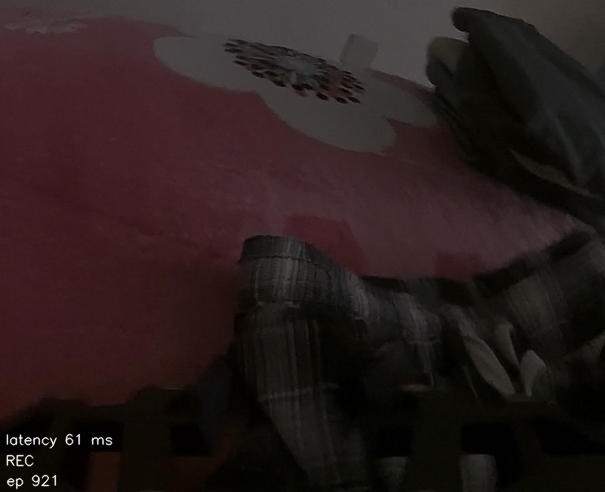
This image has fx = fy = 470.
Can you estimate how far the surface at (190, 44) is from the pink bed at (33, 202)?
Roughly 22.5 cm.
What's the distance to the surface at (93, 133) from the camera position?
Close to 25.2 cm.
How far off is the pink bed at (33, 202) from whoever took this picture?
Approximately 20.4 cm.
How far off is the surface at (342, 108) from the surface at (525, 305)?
About 21.5 cm.
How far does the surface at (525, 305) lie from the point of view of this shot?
20.1 cm, roughly.
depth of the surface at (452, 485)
Roughly 6.4 cm from the viewpoint.
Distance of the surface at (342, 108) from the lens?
The depth is 35.3 cm.
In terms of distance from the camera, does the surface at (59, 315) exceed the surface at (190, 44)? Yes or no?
no
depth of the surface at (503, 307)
Somewhere near 20.2 cm.
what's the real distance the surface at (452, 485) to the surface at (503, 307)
My estimate is 15.4 cm.
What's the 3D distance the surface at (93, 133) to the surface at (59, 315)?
~13.1 cm
